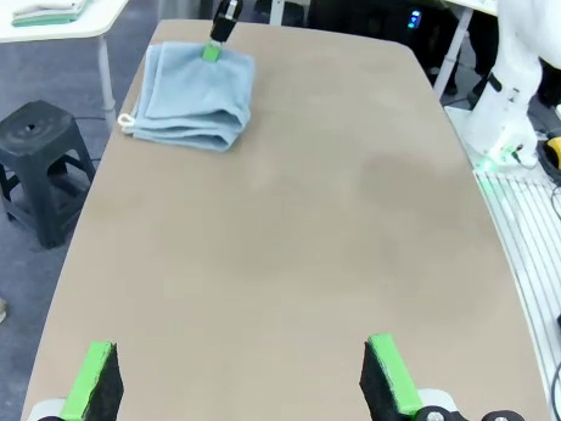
- Say which is nearer to the lens: the stool @ (37, 166) or the spot at (169, 275).
- the spot at (169, 275)
- What's the camera depth reading for the spot at (96, 134)?
- 195.8 cm
- What is the distance between the camera and the spot at (554, 348)?
- 65.1 cm
- Who's farther from the camera here, the spot at (209, 163) or the spot at (382, 295)?
- the spot at (209, 163)
- Looking at this photo, what's the depth of the spot at (539, 321)?
- 68.5 cm
- what is distance of the spot at (100, 189) to the camera
- 56.7 cm
- Tell me the distance between the spot at (209, 163) and the spot at (539, 321).
- 63.2 cm
